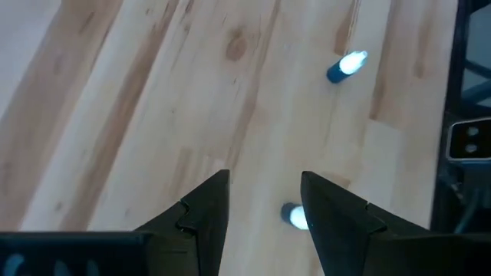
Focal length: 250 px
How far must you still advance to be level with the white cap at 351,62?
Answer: 142 mm.
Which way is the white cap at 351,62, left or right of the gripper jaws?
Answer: Right for the white cap at 351,62.
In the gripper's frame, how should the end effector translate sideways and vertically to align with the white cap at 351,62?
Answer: It's 85 mm right and 45 mm up.
